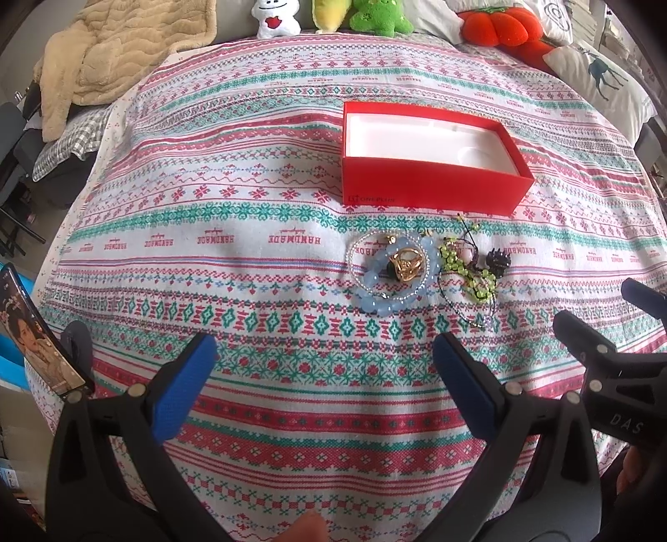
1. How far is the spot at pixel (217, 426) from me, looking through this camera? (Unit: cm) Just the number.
14.2
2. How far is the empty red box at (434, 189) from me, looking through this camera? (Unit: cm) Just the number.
20.3
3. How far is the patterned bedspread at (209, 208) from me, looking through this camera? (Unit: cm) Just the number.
21.4
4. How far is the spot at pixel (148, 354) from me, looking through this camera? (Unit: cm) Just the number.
17.1
